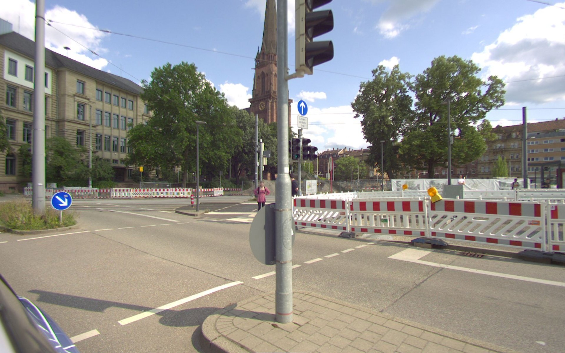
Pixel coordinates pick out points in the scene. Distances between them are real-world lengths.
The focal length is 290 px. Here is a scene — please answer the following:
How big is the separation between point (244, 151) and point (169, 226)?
46.5 meters

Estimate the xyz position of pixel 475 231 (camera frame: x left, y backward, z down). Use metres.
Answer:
(-6.48, -9.66, 1.79)

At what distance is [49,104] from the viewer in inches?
1826

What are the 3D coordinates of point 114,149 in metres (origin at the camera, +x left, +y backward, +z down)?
(35.45, -63.55, -5.53)

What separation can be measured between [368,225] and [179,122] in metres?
37.8

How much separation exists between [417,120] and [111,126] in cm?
5607

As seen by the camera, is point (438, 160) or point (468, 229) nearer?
point (468, 229)

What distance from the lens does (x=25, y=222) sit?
930cm

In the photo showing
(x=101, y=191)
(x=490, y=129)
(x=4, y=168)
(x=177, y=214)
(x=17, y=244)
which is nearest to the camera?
(x=17, y=244)

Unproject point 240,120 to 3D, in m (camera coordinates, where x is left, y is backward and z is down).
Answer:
(7.46, -58.03, -10.50)

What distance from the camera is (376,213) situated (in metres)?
8.12

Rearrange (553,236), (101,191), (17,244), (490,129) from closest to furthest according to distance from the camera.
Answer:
(17,244) → (553,236) → (101,191) → (490,129)

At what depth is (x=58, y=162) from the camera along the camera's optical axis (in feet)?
128

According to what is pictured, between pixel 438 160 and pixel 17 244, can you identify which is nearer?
pixel 17 244

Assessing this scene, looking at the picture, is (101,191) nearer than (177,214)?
No

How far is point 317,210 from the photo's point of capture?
931 cm

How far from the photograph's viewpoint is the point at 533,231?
9.52m

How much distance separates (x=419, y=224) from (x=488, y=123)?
44.7 m

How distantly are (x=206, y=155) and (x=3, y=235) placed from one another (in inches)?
1496

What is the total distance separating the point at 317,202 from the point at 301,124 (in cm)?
311

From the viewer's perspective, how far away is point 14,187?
40.4m

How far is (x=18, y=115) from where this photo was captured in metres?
41.3

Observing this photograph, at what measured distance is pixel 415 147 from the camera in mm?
42381
